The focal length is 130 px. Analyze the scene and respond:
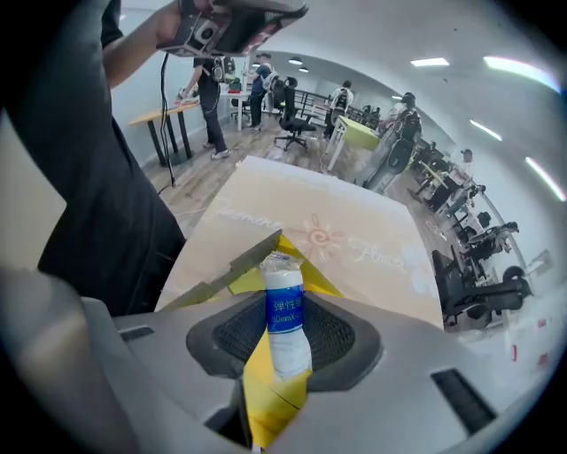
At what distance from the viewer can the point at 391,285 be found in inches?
8.39

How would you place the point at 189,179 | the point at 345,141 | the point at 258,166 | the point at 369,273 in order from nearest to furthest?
the point at 369,273, the point at 258,166, the point at 189,179, the point at 345,141

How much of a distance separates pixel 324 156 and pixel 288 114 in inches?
38.96

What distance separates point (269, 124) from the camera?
2.88 meters

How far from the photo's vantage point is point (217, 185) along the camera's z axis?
1.37 metres

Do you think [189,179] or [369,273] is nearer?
[369,273]

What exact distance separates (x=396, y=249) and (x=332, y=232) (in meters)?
0.18

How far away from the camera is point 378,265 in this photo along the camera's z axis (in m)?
0.24

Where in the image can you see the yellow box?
[265, 390]

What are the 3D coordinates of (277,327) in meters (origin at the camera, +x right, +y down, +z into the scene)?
(-0.004, 0.074, 0.084)

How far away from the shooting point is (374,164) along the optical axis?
157.4cm

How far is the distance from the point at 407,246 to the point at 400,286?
0.452 ft

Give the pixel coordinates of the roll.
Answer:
(281, 270)

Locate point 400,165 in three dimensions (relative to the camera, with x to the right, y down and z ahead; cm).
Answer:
(157.6, -81.7, 136.5)

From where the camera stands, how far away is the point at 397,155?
1290 mm

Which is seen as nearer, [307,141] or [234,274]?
[234,274]

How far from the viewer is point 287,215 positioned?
10.59 inches

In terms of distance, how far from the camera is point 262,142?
2183 mm

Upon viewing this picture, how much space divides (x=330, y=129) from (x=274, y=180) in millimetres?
3600
